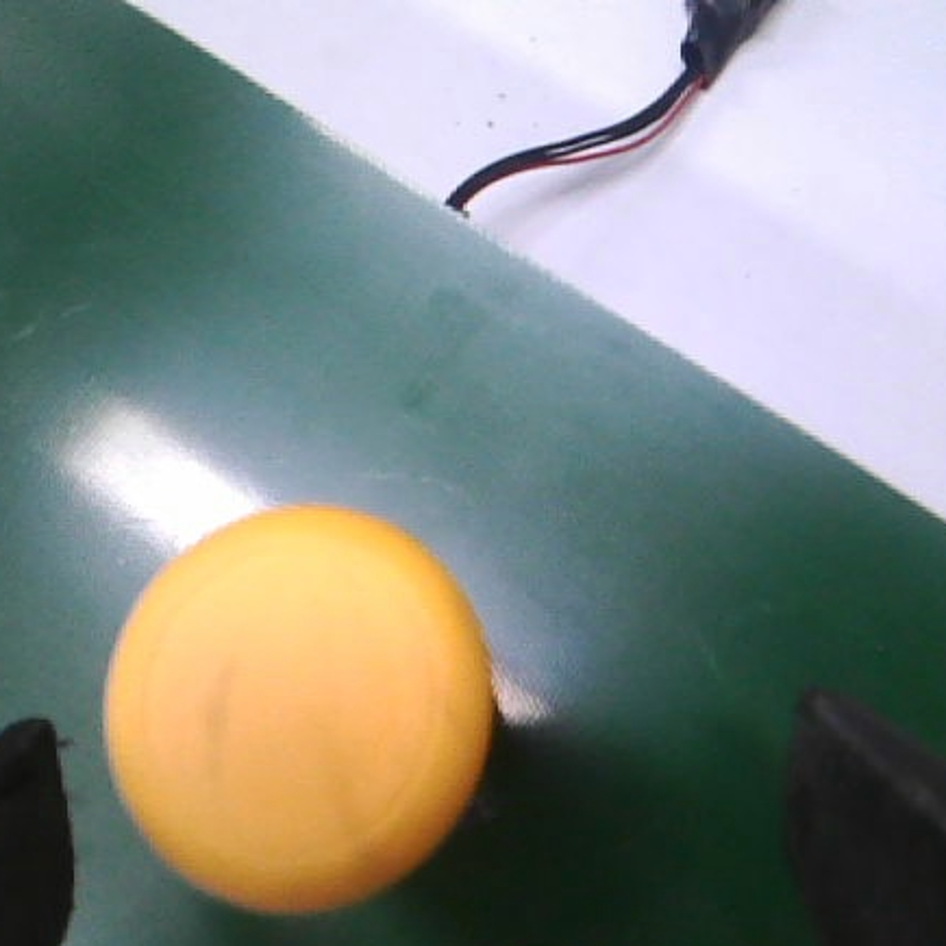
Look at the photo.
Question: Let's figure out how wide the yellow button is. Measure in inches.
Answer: Approximately 1.5 inches.

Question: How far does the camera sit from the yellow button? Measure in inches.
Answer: Approximately 4.0 inches.

